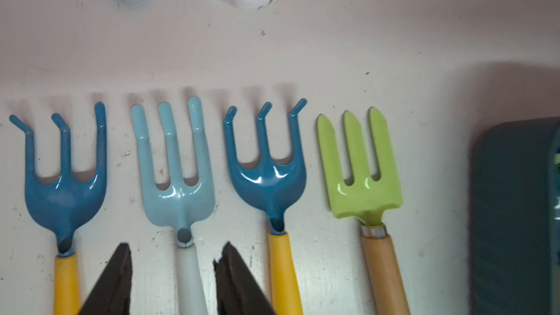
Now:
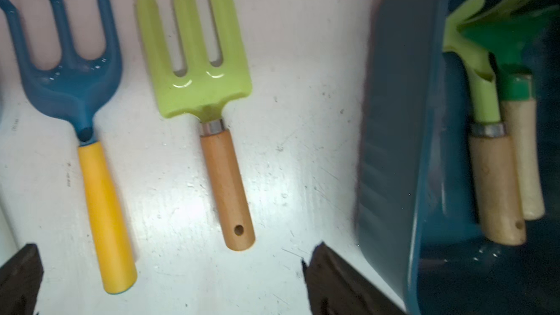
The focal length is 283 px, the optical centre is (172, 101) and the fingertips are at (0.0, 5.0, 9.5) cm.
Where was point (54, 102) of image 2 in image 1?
[252, 195]
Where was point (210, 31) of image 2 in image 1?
[370, 152]
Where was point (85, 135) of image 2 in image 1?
[278, 226]
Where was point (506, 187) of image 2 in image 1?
out of view
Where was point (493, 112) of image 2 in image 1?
out of view
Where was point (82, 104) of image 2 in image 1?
[271, 198]
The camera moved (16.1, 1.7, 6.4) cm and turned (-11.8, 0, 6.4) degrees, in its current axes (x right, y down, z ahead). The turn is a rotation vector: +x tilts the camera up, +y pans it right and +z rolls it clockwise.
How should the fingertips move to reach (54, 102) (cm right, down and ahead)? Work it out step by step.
Match in image 1: (252, 195)
Lens distortion: small
With the camera's turn undone = (252, 195) rotated by (11.8, 0, -6.4) degrees = (255, 125)
Disparity in x = 255 − 54 = 201 px
Pixels from centre = 255 − 172 = 83 px
Depth = (focal length × move right − pixels from centre × move ahead) ÷ disparity = (283 × 16.1 − 83 × 6.4) ÷ 201 = (4556.3 − 531.2) ÷ 201 = 4025.1 ÷ 201 = 20.0 cm
Right of the camera = (x − centre x) × depth ÷ focal length = (54 − 172) × 20.0 ÷ 283 = -8.3 cm
Down from the camera = (y − centre y) × depth ÷ focal length = (102 − 101) × 20.0 ÷ 283 = 0.1 cm
From the fingertips = (right, down, depth) − fingertips = (-8.3, 0.1, 20.0) − (0.0, 5.0, 9.5) = (-8.3, -4.9, 10.5) cm
Between the fingers? no
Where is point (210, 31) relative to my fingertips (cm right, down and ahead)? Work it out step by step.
Match in image 1: (370, 152)
Lens distortion: small
With the camera's turn undone = (370, 152) rotated by (11.8, 0, -6.4) degrees = (370, 71)
Disparity in x = 370 − 210 = 160 px
Pixels from centre = 370 − 172 = 198 px
Depth = (focal length × move right − pixels from centre × move ahead) ÷ disparity = (283 × 16.1 − 198 × 6.4) ÷ 160 = (4556.3 − 1267.2) ÷ 160 = 3289.1 ÷ 160 = 20.6 cm
Right of the camera ≈ 2.7 cm
Down from the camera ≈ -4.7 cm
From the fingertips = (right, down, depth) − fingertips = (2.7, -4.7, 20.6) − (0.0, 5.0, 9.5) = (2.7, -9.7, 11.1) cm
Between the fingers? no
